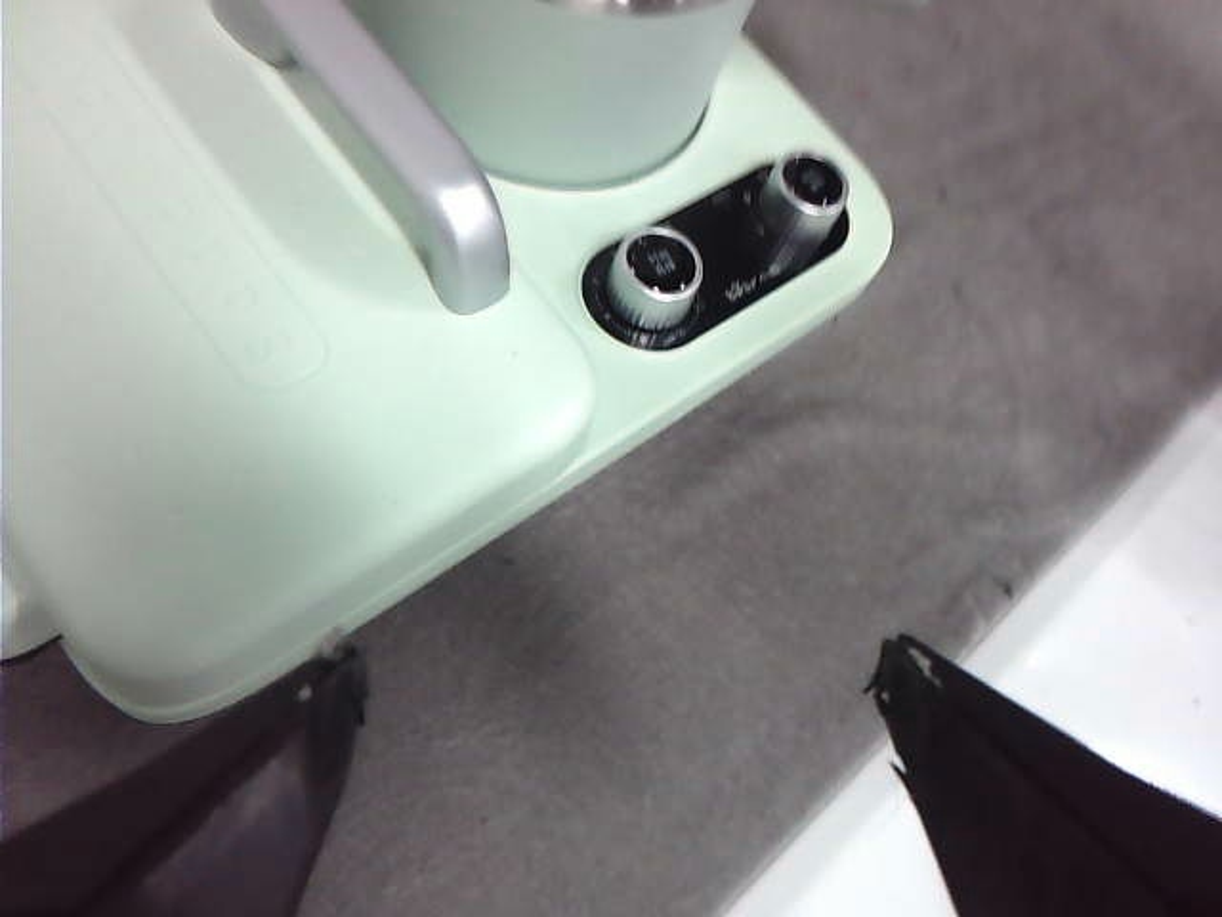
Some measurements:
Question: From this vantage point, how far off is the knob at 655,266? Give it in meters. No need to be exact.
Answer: Around 0.32 m.

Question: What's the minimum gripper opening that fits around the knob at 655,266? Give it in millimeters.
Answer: Looks like 33 mm.

